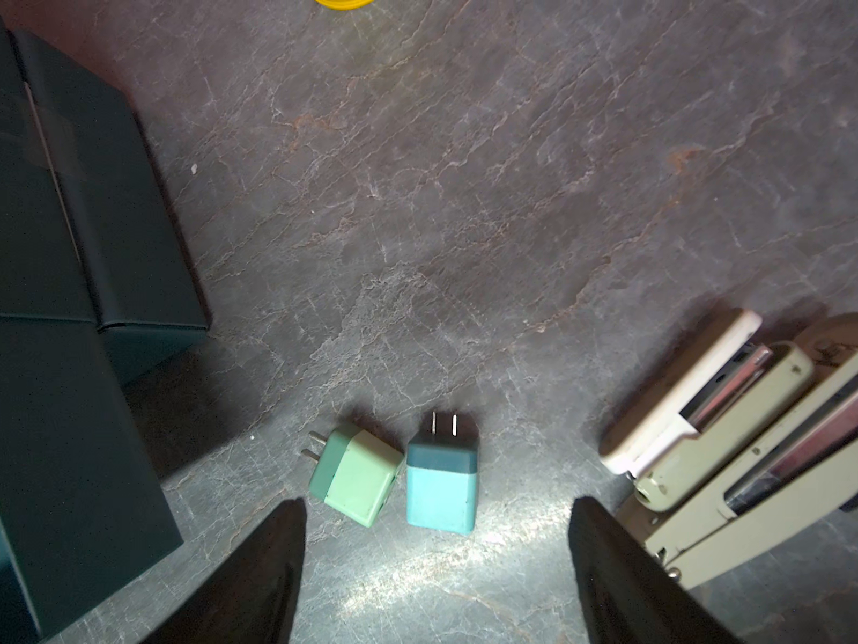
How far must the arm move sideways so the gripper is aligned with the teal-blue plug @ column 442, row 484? 0.4 cm to the right.
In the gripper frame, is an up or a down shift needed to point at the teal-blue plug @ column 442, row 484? Down.
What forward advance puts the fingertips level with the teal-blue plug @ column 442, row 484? 8.1 cm.
